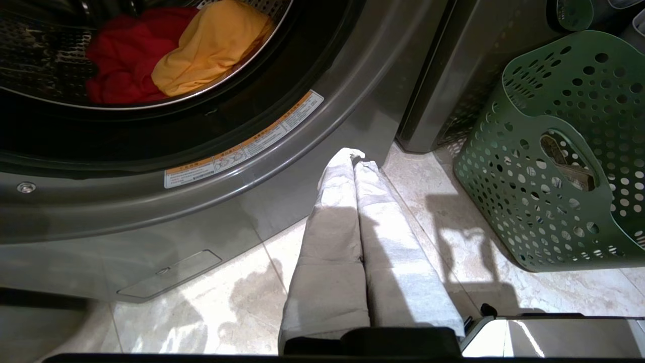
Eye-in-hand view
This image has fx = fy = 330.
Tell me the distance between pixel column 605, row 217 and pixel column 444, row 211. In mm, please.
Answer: 325
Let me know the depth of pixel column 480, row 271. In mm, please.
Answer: 709
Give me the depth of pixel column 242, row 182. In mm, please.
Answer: 467
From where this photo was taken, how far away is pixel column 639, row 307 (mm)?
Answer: 686
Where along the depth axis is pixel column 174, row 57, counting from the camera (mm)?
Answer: 446
